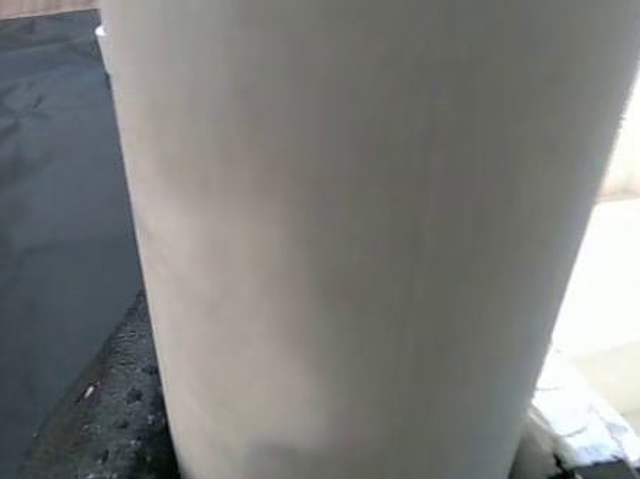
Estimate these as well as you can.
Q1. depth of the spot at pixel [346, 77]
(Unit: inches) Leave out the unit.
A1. 1.7

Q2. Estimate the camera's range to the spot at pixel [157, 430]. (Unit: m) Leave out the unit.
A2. 0.059

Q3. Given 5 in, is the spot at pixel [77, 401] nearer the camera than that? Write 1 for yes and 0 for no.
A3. 1

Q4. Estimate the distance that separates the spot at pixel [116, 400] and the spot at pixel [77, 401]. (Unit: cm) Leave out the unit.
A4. 0.5

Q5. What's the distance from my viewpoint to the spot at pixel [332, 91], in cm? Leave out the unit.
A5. 4.5

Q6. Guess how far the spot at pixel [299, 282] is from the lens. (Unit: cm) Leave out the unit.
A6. 5.2

